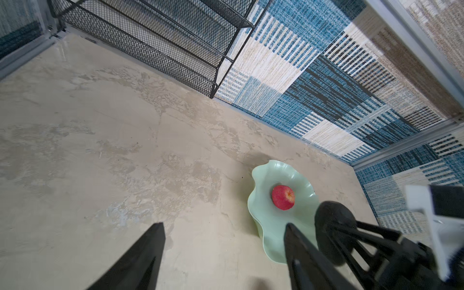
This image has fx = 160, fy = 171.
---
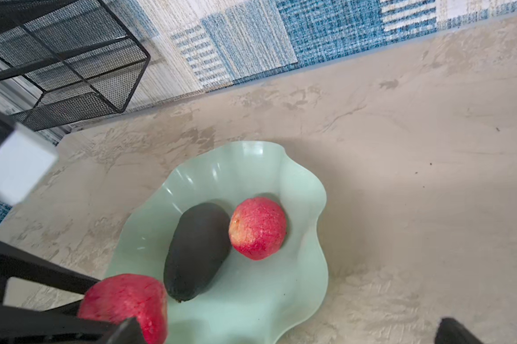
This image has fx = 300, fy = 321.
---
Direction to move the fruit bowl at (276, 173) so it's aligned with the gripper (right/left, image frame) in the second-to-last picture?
left
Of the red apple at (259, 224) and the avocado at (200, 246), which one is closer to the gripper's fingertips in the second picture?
the red apple
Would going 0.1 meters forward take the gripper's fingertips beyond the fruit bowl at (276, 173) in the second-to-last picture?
nope
